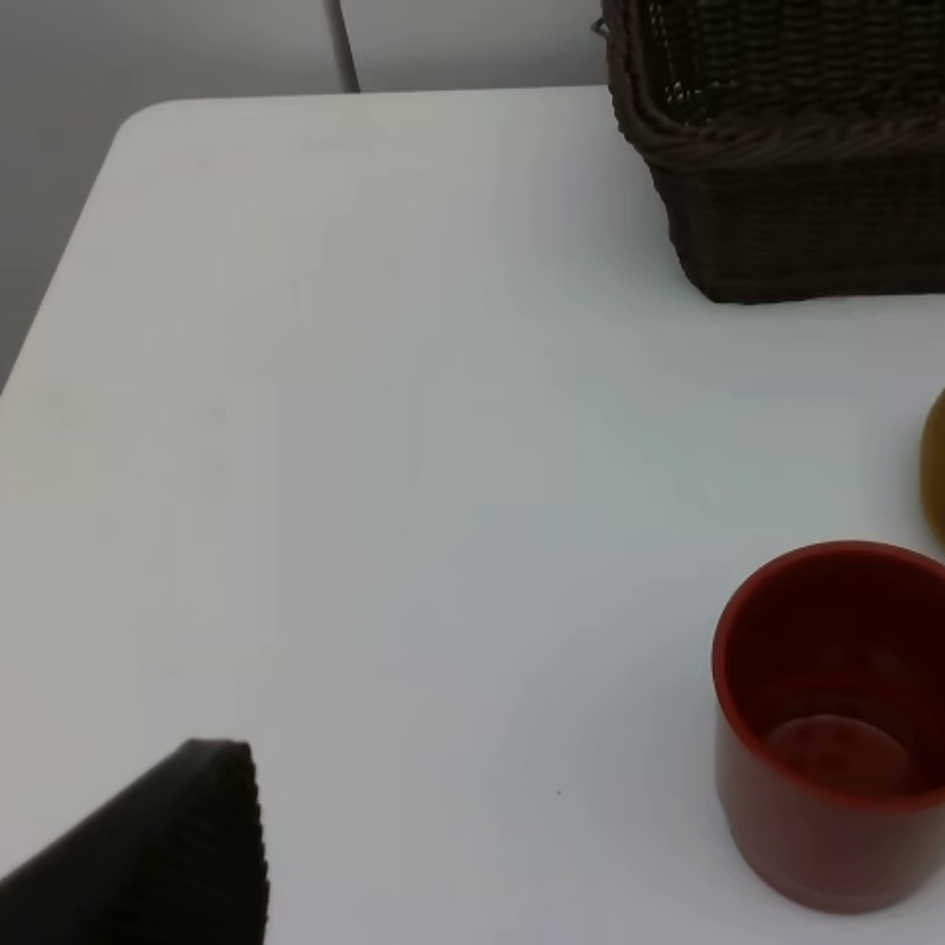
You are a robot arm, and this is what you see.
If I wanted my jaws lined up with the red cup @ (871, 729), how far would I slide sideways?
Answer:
Right 3.3 in
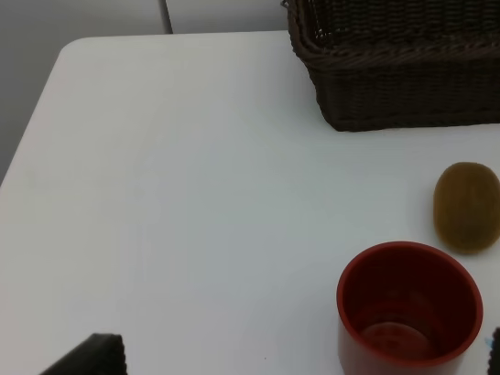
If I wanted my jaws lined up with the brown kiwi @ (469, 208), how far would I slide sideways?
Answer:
Right 5.4 in
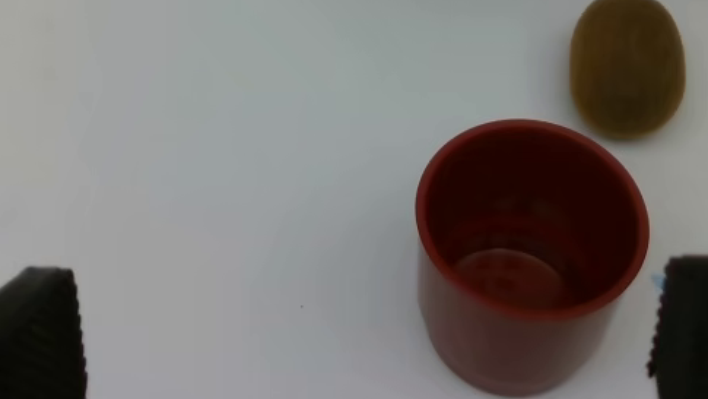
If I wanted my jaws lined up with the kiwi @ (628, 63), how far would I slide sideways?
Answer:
Right 5.5 in
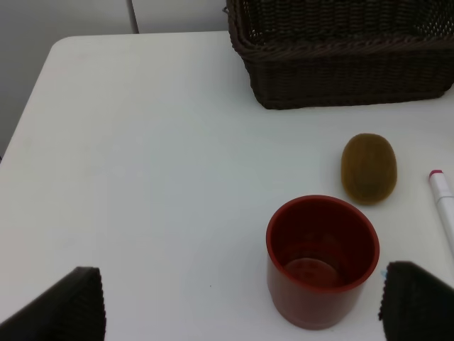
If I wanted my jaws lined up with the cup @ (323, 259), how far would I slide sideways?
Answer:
Right 3.3 in
